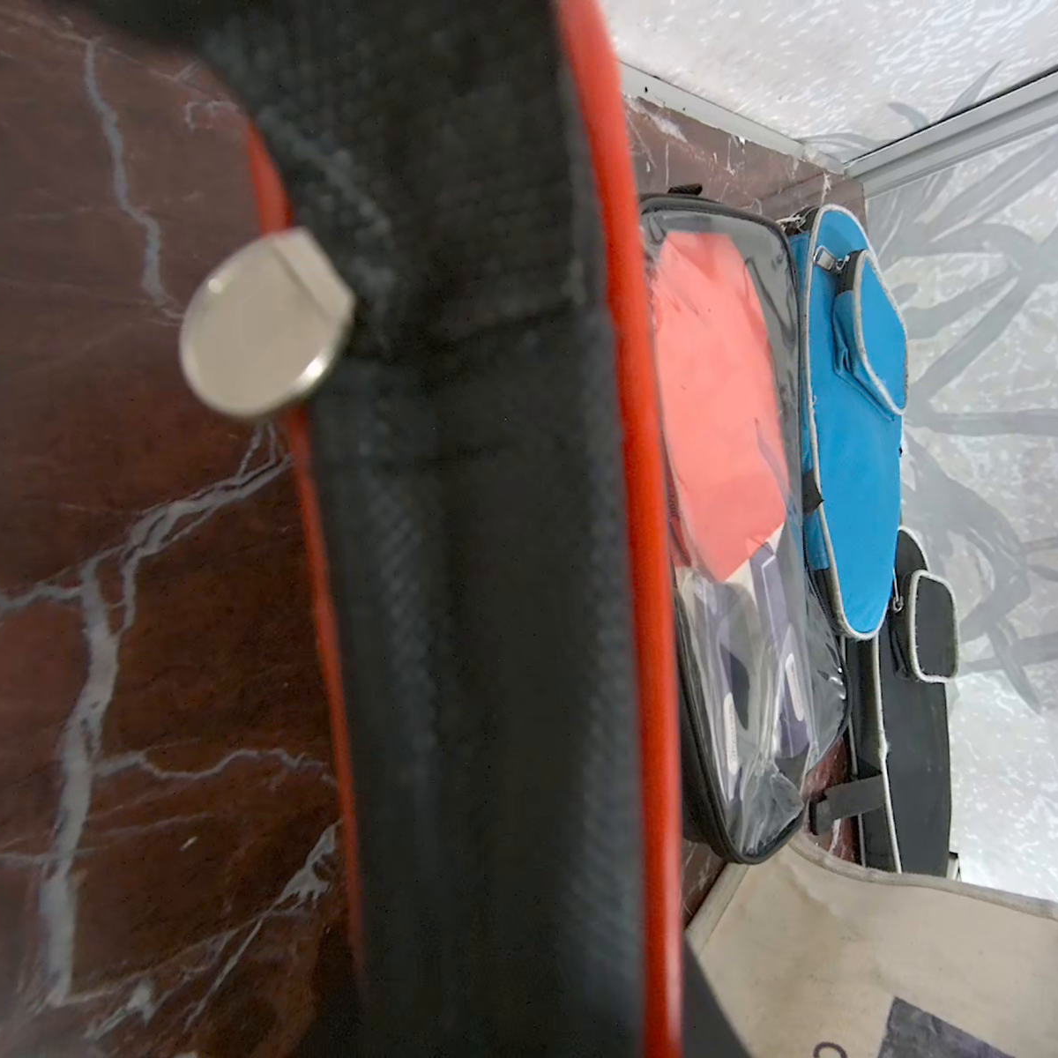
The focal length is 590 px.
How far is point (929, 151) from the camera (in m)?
0.551
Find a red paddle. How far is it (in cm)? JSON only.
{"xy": [734, 503], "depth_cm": 28.3}
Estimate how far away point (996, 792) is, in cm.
67.0
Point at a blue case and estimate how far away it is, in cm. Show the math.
Position in the image: (858, 413)
Opposite edges: (841, 207), (866, 638)
Apparent size = sqrt((866 - 841)^2 + (638 - 207)^2) = 432 px
Actual size: about 28.0 cm
Distance = focal length * actual size / apparent size = 590 * 28.0 / 432 = 38.2 cm
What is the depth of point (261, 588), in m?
0.151
